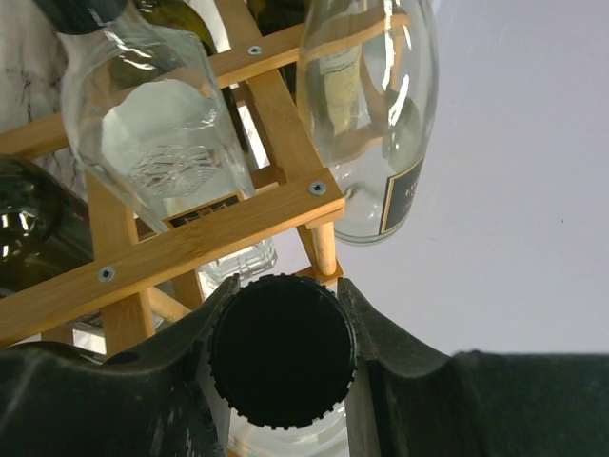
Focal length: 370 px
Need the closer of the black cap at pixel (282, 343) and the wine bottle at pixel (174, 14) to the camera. black cap
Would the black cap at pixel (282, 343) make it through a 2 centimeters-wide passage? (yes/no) No.
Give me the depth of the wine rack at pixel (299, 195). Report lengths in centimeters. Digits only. 17.5
